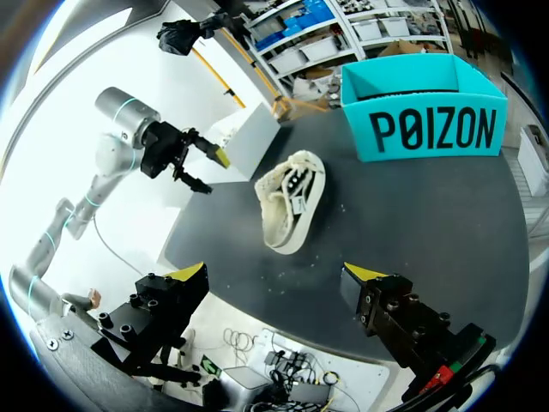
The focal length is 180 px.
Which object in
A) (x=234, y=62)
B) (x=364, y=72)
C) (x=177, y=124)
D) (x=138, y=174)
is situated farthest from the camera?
(x=234, y=62)

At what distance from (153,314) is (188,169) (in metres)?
0.797

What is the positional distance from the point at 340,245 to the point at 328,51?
2.192 meters

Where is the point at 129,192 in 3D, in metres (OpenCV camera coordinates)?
(-1.253, -0.097, 1.201)

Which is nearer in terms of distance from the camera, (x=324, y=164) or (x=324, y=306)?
(x=324, y=306)

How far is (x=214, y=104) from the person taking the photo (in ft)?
5.763

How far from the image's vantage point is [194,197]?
2.642 ft

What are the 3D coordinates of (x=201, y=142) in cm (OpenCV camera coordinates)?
(-13.7, -11.5, 30.5)

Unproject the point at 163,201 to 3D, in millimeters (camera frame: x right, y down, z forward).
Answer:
(-1028, -24, 1451)

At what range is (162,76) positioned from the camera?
1.249 meters

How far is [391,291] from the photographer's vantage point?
66 millimetres

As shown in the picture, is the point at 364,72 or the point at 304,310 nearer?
the point at 304,310

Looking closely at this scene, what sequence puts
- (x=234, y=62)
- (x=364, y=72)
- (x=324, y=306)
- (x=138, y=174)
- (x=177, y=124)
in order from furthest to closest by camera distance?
(x=234, y=62), (x=177, y=124), (x=138, y=174), (x=364, y=72), (x=324, y=306)

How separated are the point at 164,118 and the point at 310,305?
1879mm

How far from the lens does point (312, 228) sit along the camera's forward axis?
37.0 centimetres

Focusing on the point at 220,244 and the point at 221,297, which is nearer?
the point at 221,297

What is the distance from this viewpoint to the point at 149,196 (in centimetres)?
134.7

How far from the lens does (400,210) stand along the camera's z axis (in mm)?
277

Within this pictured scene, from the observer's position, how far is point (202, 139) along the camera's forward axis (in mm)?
306

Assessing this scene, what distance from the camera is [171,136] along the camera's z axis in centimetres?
29.2

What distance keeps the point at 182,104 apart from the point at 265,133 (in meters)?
1.458

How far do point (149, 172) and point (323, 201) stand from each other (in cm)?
36.0

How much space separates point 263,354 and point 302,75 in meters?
3.062
